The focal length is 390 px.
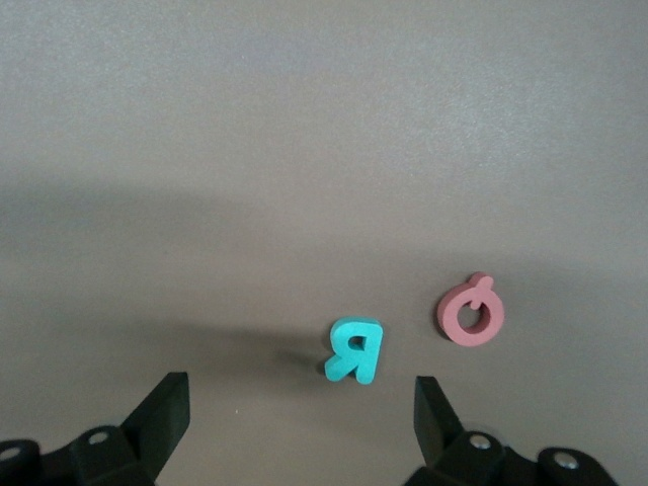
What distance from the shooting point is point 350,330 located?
0.649 ft

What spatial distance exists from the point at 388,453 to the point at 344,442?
0.087 feet

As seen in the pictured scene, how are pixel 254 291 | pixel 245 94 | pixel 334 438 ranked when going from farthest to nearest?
pixel 334 438
pixel 254 291
pixel 245 94

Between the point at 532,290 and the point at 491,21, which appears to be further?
the point at 532,290

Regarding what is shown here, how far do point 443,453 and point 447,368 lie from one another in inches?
4.66

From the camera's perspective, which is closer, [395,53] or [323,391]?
[395,53]

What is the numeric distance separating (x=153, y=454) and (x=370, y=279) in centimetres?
12.0

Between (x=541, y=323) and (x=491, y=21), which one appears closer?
(x=491, y=21)

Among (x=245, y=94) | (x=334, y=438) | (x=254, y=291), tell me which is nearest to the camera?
(x=245, y=94)

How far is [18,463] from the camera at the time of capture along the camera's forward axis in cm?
9.3

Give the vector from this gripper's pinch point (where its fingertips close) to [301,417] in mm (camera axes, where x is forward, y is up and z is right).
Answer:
(50, -31, -4)

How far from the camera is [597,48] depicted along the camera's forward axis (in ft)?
0.601

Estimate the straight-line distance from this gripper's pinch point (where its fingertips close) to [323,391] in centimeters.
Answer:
5.1

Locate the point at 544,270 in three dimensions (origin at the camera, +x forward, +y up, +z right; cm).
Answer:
(20.6, -1.2, 11.4)

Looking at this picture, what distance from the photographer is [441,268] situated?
0.661 feet

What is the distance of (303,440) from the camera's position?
217mm

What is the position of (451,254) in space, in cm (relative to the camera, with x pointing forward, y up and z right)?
(20.0, -0.4, 6.3)

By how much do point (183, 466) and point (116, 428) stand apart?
12.8 cm

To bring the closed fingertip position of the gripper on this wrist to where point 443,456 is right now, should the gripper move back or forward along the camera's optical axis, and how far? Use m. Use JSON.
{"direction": "back", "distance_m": 0.065}

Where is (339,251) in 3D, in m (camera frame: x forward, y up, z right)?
(0.196, -0.002, 0.006)

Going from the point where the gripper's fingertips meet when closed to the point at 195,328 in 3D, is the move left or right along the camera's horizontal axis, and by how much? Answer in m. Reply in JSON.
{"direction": "left", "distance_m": 0.056}

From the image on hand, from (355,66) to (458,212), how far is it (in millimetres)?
85

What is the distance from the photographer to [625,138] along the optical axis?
0.634 feet

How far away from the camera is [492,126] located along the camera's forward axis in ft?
0.616

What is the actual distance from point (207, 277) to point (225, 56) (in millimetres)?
103

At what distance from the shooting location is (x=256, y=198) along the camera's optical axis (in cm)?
18.8

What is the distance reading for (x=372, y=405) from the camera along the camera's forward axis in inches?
8.49
